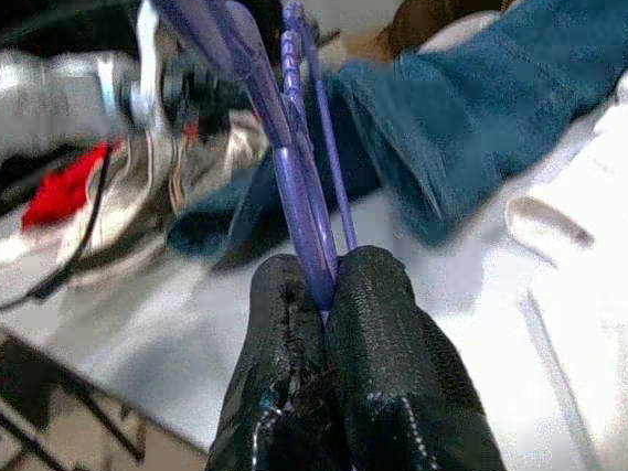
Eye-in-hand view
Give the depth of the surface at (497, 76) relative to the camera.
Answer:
~36.3cm
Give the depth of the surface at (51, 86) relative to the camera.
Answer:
~29.7cm
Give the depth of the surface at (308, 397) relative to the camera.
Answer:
~6.0cm
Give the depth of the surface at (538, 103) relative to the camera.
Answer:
~36.4cm
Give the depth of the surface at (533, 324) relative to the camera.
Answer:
~25.1cm
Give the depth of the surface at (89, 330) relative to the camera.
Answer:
~36.3cm
